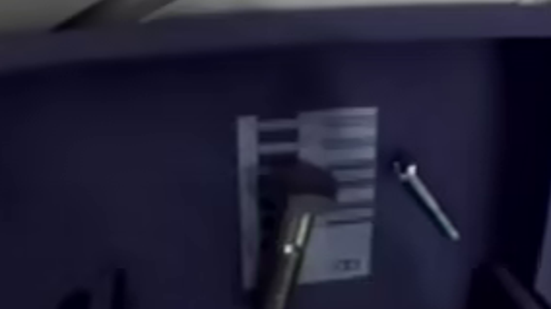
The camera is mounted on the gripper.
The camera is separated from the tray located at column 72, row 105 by 0.176 m.
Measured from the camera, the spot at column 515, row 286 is 0.160 m away.
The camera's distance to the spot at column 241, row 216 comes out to 0.195 m.
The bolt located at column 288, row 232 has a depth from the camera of 0.186 m.
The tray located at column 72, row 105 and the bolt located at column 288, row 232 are 0.062 m apart.
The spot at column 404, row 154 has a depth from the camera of 0.196 m.
